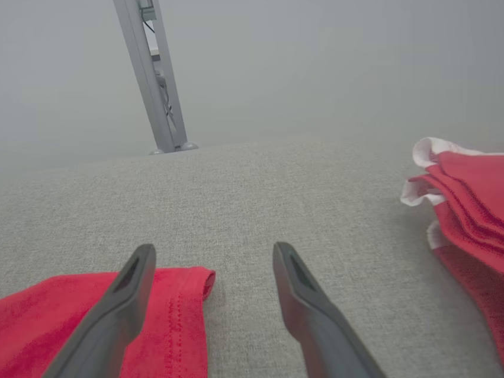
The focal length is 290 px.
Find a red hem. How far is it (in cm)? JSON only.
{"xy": [182, 321], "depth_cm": 13.9}
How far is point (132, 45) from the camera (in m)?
0.521
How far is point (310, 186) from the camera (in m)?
0.241
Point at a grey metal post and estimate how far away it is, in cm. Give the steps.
Pixel: (148, 71)
Opposite edges: (134, 73), (171, 64)
Size in pixels = sqrt((171 - 134)^2 + (73 - 64)^2) = 38 px
True size ≈ 7.2 cm
Distance = focal length * true size / size in pixels = 290 * 7.2 / 38 = 54.9 cm
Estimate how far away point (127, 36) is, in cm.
51.1
